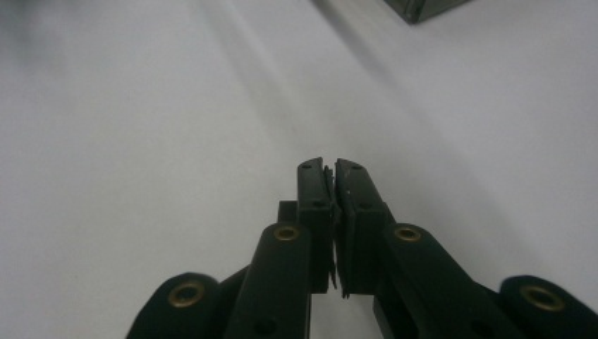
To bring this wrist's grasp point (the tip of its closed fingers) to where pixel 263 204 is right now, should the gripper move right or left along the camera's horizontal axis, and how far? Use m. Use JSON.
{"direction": "left", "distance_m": 0.026}

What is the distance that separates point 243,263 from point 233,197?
0.106 ft

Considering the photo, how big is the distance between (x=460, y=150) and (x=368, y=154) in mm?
48

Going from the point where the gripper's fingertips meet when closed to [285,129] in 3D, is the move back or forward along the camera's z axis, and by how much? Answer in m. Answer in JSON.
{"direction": "forward", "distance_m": 0.054}

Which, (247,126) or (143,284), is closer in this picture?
(143,284)

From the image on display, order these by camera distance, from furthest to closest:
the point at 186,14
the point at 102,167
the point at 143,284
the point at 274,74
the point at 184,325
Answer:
1. the point at 186,14
2. the point at 274,74
3. the point at 102,167
4. the point at 143,284
5. the point at 184,325

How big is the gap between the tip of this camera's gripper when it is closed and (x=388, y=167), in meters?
0.057

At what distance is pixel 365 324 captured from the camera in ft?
0.413

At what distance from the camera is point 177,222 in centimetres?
14.5

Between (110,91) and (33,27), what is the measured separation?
3.28 inches

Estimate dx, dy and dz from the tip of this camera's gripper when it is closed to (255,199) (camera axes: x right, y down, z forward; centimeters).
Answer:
(-2.9, 0.8, 3.7)

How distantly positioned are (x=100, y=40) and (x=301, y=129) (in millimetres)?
146

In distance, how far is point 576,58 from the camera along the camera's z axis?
184 mm

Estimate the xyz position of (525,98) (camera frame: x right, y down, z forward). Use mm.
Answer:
(129, -40, 172)

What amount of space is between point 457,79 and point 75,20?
248mm

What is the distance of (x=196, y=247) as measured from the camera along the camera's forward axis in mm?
140

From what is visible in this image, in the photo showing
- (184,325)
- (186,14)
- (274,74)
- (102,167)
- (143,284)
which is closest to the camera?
(184,325)

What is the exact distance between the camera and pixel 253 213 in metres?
0.146

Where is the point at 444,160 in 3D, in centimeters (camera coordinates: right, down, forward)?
(7.5, -0.5, 15.7)

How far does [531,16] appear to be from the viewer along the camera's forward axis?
0.200 meters

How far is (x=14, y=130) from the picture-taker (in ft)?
0.550

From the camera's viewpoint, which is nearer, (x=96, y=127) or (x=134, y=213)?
(x=134, y=213)

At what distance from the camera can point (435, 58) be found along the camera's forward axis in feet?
0.609

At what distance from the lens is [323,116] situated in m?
0.169

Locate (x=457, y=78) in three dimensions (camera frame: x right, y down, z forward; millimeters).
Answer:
(94, -53, 179)

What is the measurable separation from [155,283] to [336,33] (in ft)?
0.568
